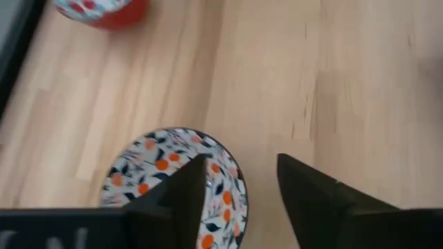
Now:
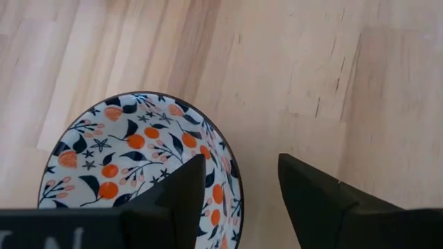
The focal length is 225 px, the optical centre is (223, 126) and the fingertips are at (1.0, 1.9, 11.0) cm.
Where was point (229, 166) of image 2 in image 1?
[235, 173]
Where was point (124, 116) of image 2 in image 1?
[157, 146]
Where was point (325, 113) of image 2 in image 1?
[298, 135]
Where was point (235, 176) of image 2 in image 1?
[240, 179]
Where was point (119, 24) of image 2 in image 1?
[139, 76]
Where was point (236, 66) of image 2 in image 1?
[232, 105]
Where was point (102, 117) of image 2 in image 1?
[141, 147]
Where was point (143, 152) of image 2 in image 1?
[167, 172]
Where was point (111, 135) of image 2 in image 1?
[145, 160]
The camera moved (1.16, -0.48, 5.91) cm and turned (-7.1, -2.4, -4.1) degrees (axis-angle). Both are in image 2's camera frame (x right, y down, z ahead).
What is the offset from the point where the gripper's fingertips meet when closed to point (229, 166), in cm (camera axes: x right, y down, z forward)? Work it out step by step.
Match in image 1: (235, 173)
Lens distortion: small
Corrected for the turn = (235, 173) rotated by (7.1, 2.4, 4.1) degrees = (242, 146)
Shift in y = 146 − 166 = -20 px
Pixels from centre = 146 − 126 = 20 px
Depth = (focal length × move down − pixels from centre × move ahead) / shift = (225 × (-0.48) − 20 × 5.91) / (-20) = (-108 − 118.2) / (-20) = -226.2 / (-20) = 11.3 cm
Right of the camera = (x − centre x) × depth / focal length = (229 − 223) × 11.3 / 225 = 0.3 cm
Down from the camera = (y − centre y) × depth / focal length = (166 − 126) × 11.3 / 225 = 2.0 cm
Offset = (right, down, depth) − fingertips = (0.3, 2.0, 11.3) − (1.0, 1.9, 11.0) = (-0.7, 0.1, 0.3) cm
Is that point where the fingertips would close? yes
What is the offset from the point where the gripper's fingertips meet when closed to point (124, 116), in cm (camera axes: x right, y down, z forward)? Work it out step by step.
Match in image 1: (157, 146)
Lens distortion: small
Corrected for the turn = (157, 146) rotated by (7.1, 2.4, 4.1) degrees = (167, 114)
Shift in x = 167 − 124 = 43 px
Pixels from centre = 167 − 223 = -56 px
Depth = (focal length × move right − pixels from centre × move ahead) / shift = (225 × 1.16 − (-56) × 5.91) / 43 = (261 − (-330.96)) / 43 = 591.96 / 43 = 13.8 cm
Right of the camera = (x − centre x) × depth / focal length = (124 − 223) × 13.8 / 225 = -6.1 cm
Down from the camera = (y − centre y) × depth / focal length = (116 − 126) × 13.8 / 225 = -0.6 cm
Offset = (right, down, depth) − fingertips = (-6.1, -0.6, 13.8) − (1.0, 1.9, 11.0) = (-7.1, -2.5, 2.8) cm
Is that point where the fingertips would close? no
